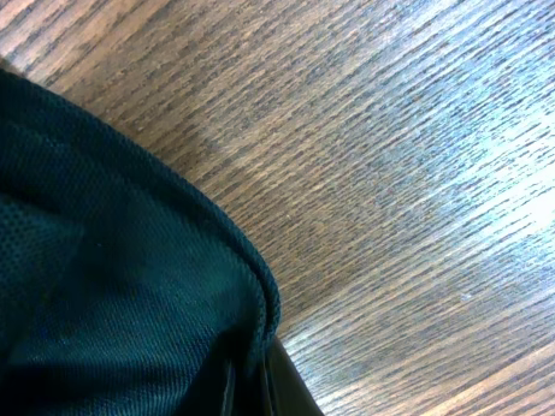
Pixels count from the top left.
Depth reading at the spot at pixel (143, 30), in centimeters?
7.5

Depth reading at the spot at pixel (483, 88), in centimeters?
8.4

Depth reading at the spot at pixel (99, 243), in centimeters?
8.7

Depth reading at the spot at pixel (204, 378), in centimeters?
6.8

Depth reading at the spot at pixel (39, 105), in centimeters?
7.5

